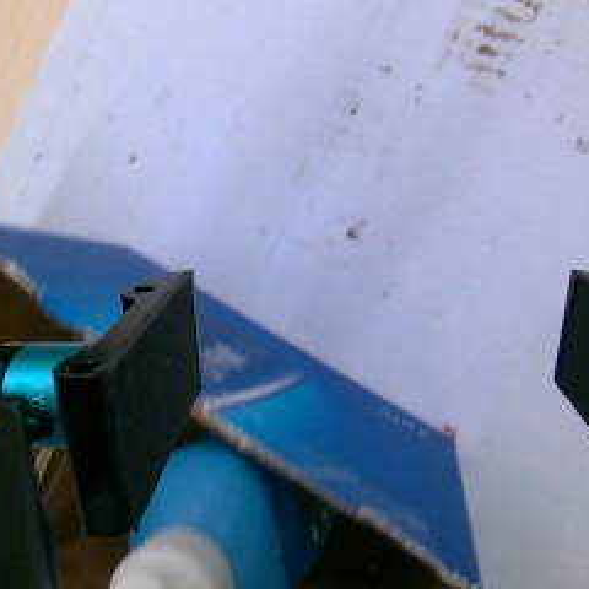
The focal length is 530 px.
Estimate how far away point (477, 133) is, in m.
0.317
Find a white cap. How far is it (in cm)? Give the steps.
Position in the image: (180, 560)
Edges: (126, 558), (227, 558)
Span in the image = 227 − 126 = 101 px
Actual span ≈ 2.6 cm
Distance = focal length × actual span / span in the image = 530 × 2.6 / 101 = 13.6 cm
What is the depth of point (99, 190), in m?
0.355
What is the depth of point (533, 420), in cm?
31.5
